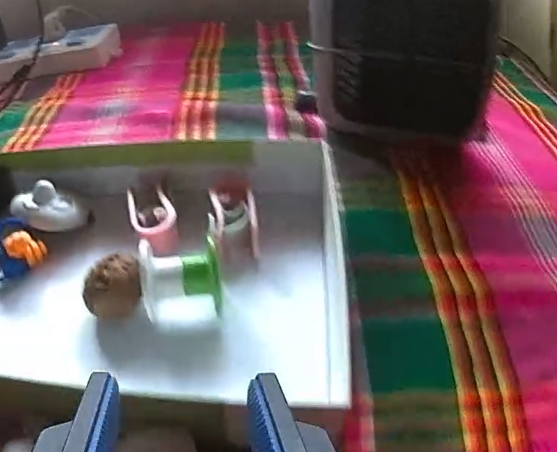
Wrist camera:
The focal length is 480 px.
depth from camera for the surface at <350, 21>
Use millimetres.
~256 millimetres
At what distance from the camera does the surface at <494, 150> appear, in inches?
~12.2 inches
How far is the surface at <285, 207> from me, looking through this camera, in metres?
~0.251 metres
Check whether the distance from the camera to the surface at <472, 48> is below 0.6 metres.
yes
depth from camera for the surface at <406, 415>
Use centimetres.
~16.5 centimetres
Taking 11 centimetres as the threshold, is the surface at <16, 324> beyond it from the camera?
yes
